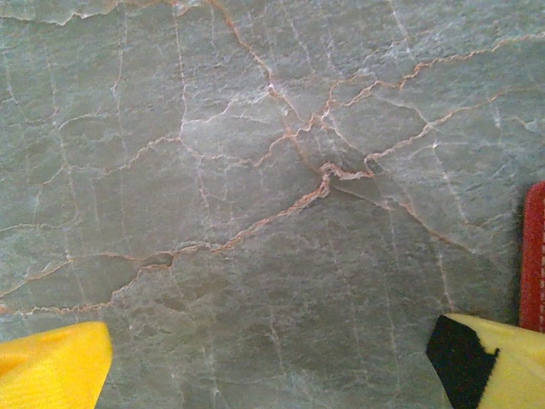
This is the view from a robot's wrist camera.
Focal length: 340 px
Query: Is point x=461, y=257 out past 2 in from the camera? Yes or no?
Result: yes
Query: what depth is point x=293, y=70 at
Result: Depth: 3.8 in.
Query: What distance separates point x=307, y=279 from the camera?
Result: Depth: 3.9 in.
